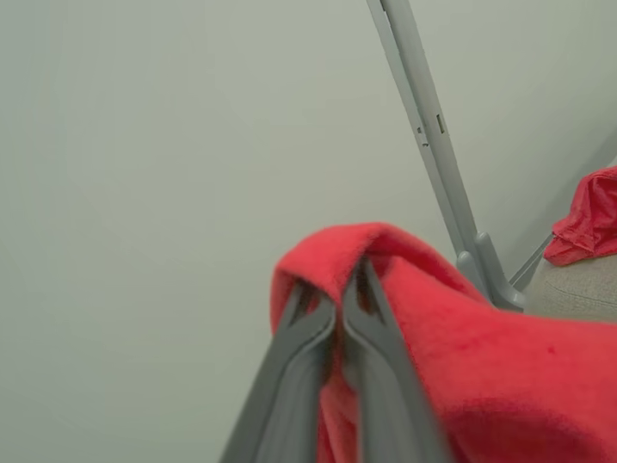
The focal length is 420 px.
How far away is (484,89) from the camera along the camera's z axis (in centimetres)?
81.1

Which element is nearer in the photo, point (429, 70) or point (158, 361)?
point (158, 361)

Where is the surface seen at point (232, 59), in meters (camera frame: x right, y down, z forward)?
(-0.093, -0.213, 0.522)

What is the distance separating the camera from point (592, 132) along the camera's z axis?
3.527ft

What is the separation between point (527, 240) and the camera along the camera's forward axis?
953 mm

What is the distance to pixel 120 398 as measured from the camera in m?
0.49

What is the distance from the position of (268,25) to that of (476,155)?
485 millimetres

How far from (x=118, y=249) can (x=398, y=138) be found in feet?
1.53

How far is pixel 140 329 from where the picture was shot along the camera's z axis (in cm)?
49.3

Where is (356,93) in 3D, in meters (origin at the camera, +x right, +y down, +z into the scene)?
(0.075, -0.214, 0.642)

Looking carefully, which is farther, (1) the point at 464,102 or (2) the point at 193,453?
(1) the point at 464,102

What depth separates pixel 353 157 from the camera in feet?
2.13

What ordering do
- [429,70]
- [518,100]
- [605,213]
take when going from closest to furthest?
[605,213] → [429,70] → [518,100]

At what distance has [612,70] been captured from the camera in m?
1.10

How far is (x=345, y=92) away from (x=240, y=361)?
16.53 inches

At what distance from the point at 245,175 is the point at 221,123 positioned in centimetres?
7.1

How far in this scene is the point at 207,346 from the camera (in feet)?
1.78

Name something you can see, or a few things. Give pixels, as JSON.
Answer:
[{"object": "striped red garment", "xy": [593, 425]}]
